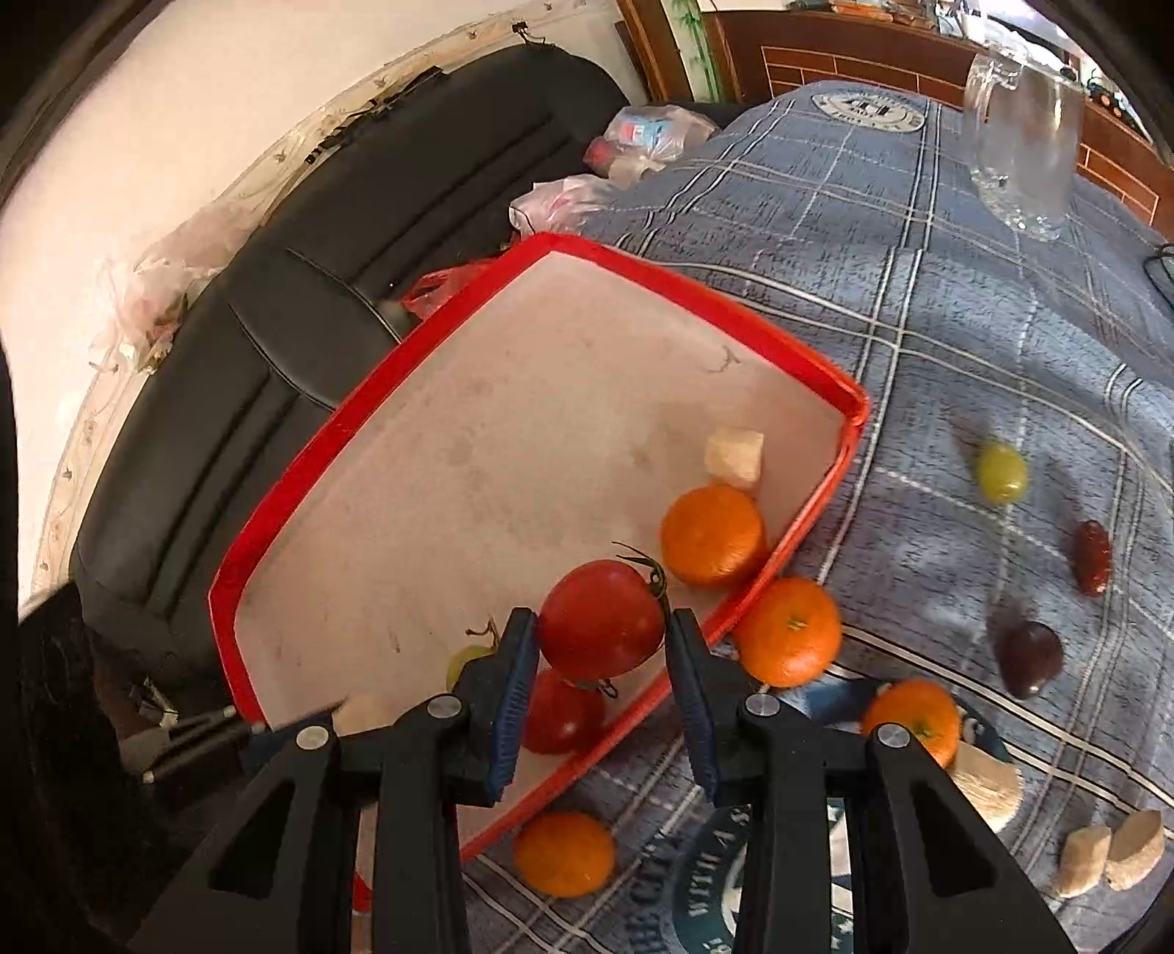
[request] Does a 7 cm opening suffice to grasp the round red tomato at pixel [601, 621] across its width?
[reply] yes
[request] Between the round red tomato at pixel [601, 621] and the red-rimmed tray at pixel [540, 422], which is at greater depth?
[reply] red-rimmed tray
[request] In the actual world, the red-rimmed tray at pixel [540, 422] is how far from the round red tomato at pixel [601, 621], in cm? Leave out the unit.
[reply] 12.3
